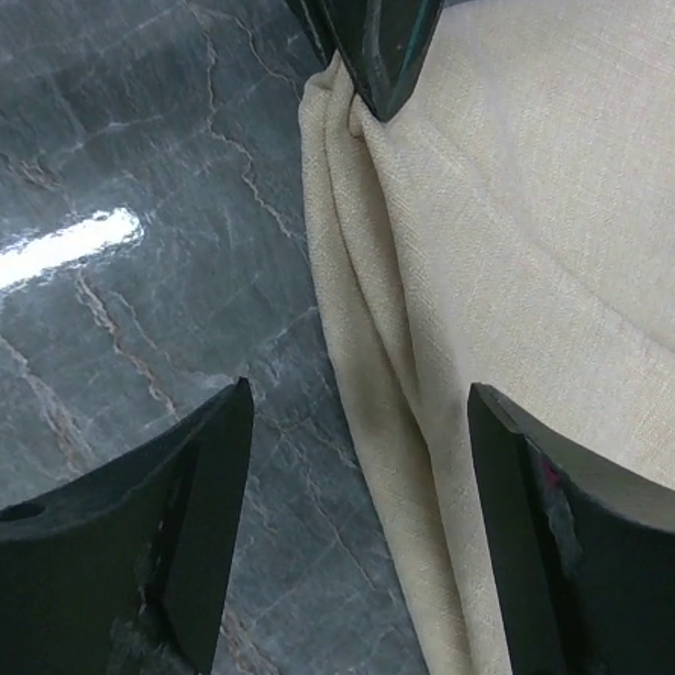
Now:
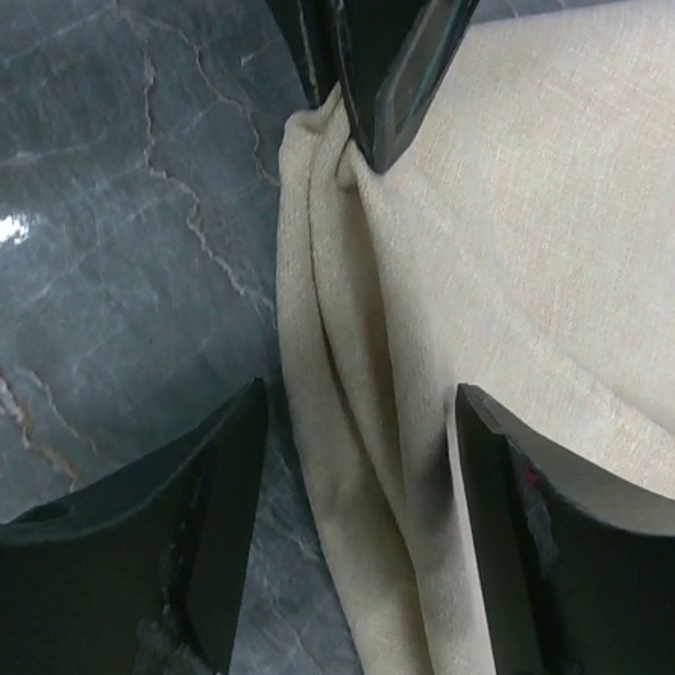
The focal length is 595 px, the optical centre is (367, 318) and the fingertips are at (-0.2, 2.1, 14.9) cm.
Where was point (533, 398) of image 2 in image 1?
[555, 331]
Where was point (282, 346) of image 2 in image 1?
[314, 272]
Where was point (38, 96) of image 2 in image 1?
[125, 77]
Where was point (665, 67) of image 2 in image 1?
out of view
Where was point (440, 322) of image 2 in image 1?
[450, 254]
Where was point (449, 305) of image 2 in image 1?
[461, 240]
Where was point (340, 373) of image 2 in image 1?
[365, 296]
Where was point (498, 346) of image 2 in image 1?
[516, 281]
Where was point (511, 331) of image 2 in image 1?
[532, 268]
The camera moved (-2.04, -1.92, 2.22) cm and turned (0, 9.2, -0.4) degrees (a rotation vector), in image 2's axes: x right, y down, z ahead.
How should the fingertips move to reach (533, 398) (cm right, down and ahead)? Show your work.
Same point in image 1: (555, 331)
Lens distortion: small
Corrected for the turn = (555, 331) rotated by (0, -9.2, 0.4) degrees = (454, 331)
Parallax in x = 454 - 533 = -79 px
Pixels from centre = 454 - 367 = 87 px
Depth = (focal length * move right - pixels from centre * move ahead) / parallax = (595 * (-2.04) - 87 * 2.22) / (-79) = (-1213.8 - 193.14) / (-79) = -1406.94 / (-79) = 17.8 cm
Right of the camera = (x - centre x) * depth / focal length = (533 - 367) * 17.8 / 595 = 5.0 cm
Down from the camera = (y - centre y) * depth / focal length = (398 - 318) * 17.8 / 595 = 2.4 cm
From the fingertips = (right, down, depth) - fingertips = (5.0, 2.4, 17.8) - (-0.2, 2.1, 14.9) = (5.2, 0.3, 2.9) cm
Would closing now pinch that exact spot? no
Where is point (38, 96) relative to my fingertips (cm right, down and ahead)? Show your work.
Same point in image 1: (125, 77)
Lens distortion: small
Corrected for the turn = (125, 77) rotated by (0, -9.2, 0.4) degrees = (7, 55)
Parallax in y = 55 - 96 = -41 px
Pixels from centre = 55 - 318 = -263 px
Depth = (focal length * move down - pixels from centre * move ahead) / parallax = (595 * (-1.92) - (-263) * 2.22) / (-41) = (-1142.4 - (-583.86)) / (-41) = -558.54 / (-41) = 13.6 cm
Right of the camera = (x - centre x) * depth / focal length = (38 - 367) * 13.6 / 595 = -7.5 cm
Down from the camera = (y - centre y) * depth / focal length = (96 - 318) * 13.6 / 595 = -5.1 cm
From the fingertips = (right, down, depth) - fingertips = (-7.5, -5.1, 13.6) - (-0.2, 2.1, 14.9) = (-7.3, -7.2, -1.3) cm
Would closing now pinch that exact spot? no
